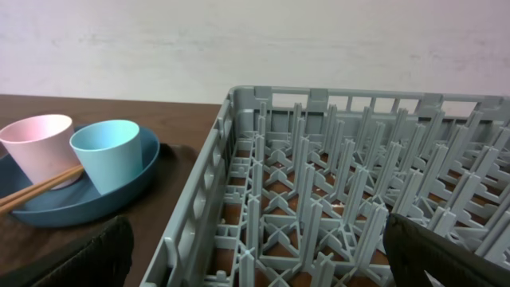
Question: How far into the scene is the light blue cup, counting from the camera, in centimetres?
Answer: 28.6

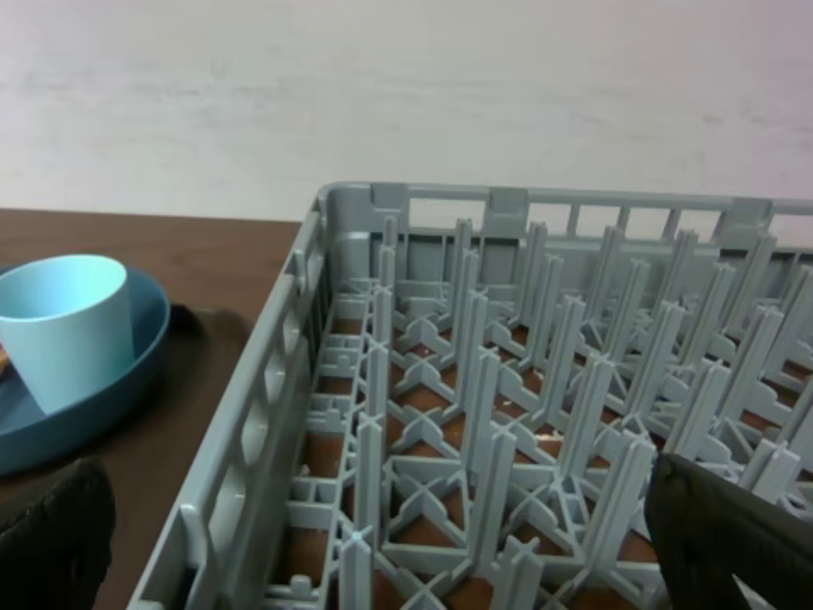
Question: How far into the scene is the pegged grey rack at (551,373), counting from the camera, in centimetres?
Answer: 33.9

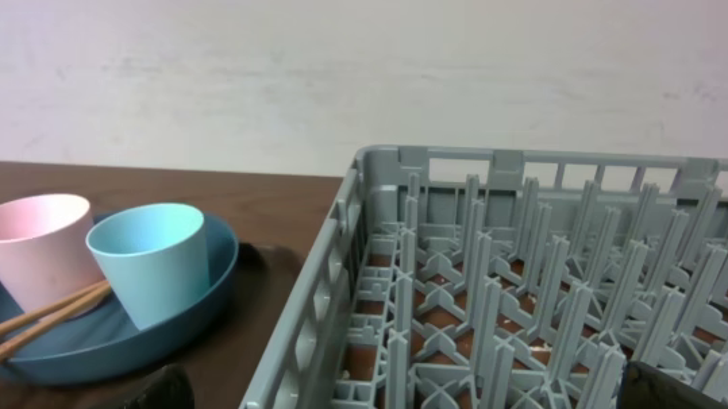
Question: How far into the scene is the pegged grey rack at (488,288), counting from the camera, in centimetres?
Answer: 26.4

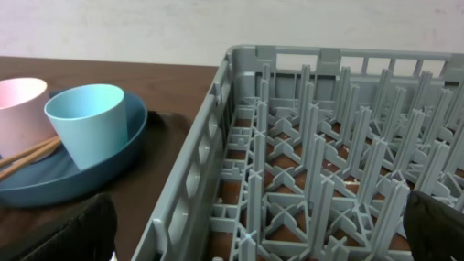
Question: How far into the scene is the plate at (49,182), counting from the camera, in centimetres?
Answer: 26.9

